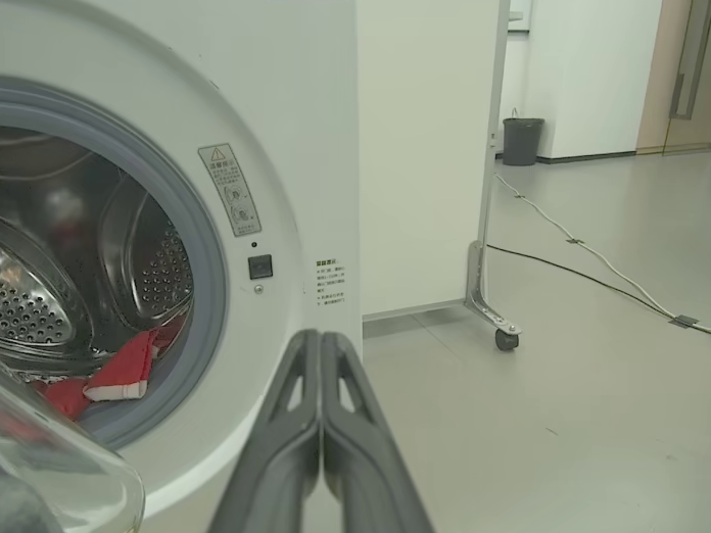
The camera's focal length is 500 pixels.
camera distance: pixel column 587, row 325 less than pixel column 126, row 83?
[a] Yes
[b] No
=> b
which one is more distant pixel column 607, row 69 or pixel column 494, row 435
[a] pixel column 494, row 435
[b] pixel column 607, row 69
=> b
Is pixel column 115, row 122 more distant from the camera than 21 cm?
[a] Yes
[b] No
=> a
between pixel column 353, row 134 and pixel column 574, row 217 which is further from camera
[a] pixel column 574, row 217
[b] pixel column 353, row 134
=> a
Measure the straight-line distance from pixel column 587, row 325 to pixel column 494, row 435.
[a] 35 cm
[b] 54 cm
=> b
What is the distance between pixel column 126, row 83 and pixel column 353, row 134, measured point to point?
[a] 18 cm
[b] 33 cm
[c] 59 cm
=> a
